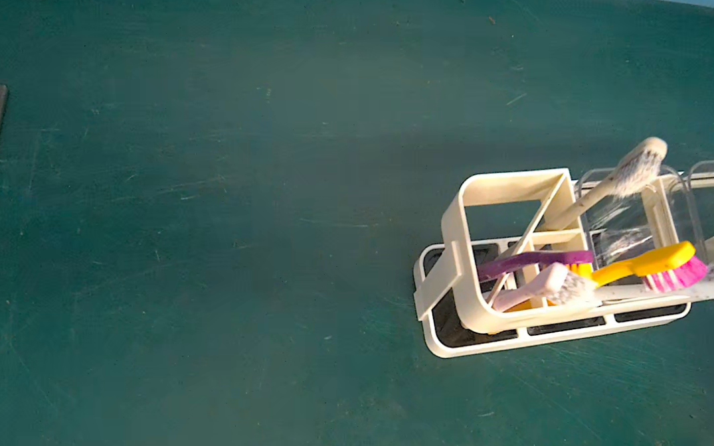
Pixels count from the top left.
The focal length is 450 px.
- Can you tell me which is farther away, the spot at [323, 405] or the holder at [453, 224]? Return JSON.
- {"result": "spot at [323, 405]"}
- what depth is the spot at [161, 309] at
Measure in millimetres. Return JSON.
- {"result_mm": 318}
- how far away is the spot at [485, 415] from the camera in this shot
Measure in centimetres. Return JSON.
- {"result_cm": 30.8}
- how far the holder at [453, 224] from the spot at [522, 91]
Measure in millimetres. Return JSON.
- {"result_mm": 223}
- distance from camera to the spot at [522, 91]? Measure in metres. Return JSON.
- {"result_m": 0.426}
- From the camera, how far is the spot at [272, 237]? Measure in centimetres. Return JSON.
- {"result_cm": 34.7}
